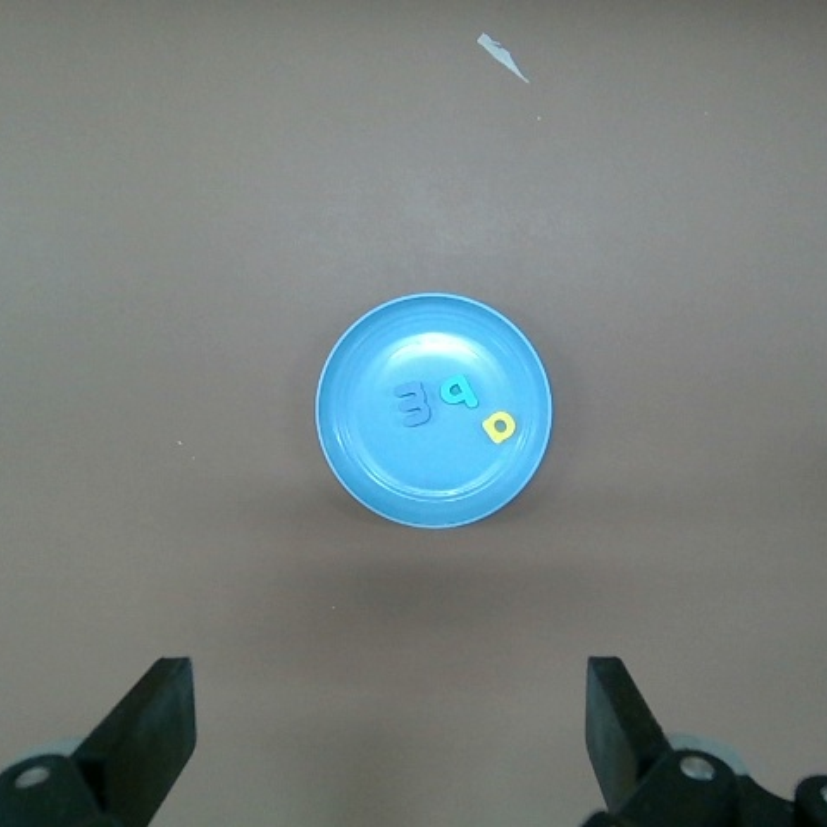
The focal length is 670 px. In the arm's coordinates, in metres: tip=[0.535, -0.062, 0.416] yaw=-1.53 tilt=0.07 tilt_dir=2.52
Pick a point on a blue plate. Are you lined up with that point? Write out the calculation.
Blue plate: pixel (435, 395)
Spot straight below the gripper: (444, 423)
Error right in the picture ~ -0.007 m
Error up in the picture ~ 0.024 m
Picture right, in the arm's axes = (cos(yaw), sin(yaw)) = (cos(-1.53), sin(-1.53)) = (0.041, -0.999)
Picture up, in the arm's axes = (-sin(yaw), cos(yaw)) = (0.999, 0.041)
Move = error right * picture right + error up * picture up = -0.007 * (0.041, -0.999) + 0.024 * (0.999, 0.041) = (0.024, 0.008) m
Goal = tip + move = (0.535, -0.062) + (0.024, 0.008) = (0.559, -0.054) m
Distance to move = sqrt(0.024**2 + 0.008**2) = 0.025 m
Lined up (within 0.02 m)? 0.025 >= 0.02, so no
